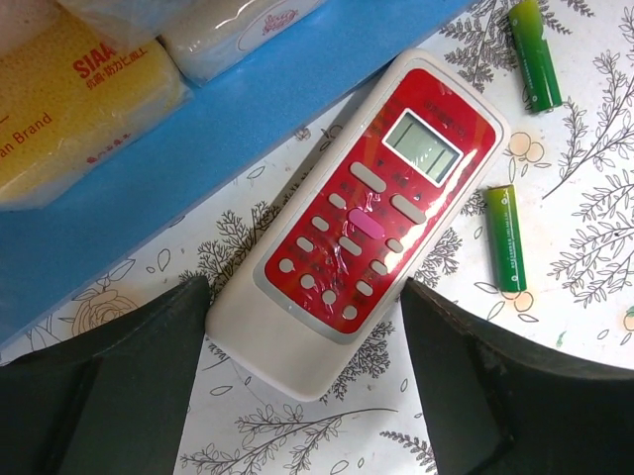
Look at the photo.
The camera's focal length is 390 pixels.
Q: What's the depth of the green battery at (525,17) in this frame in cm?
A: 14.9
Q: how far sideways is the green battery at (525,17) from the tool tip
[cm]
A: right: 8.5
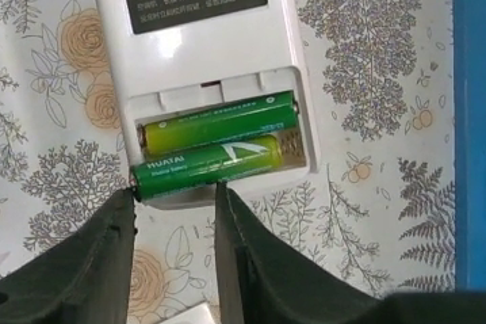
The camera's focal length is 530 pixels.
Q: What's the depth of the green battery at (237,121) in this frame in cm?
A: 14.6
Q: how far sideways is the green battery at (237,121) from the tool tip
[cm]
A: right: 1.7
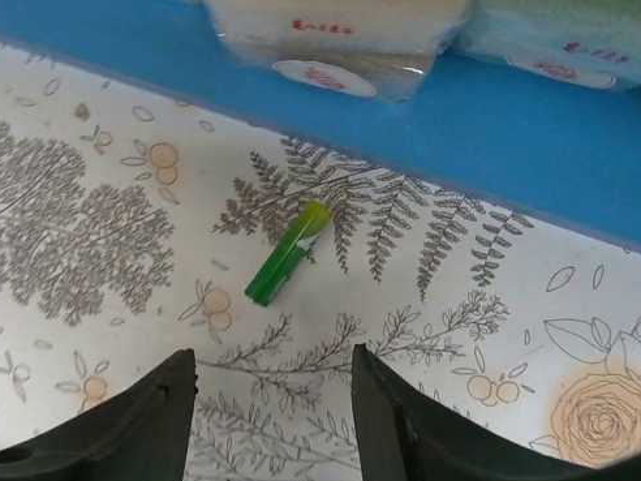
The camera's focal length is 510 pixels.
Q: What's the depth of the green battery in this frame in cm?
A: 18.8
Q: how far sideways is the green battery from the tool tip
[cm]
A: right: 1.0
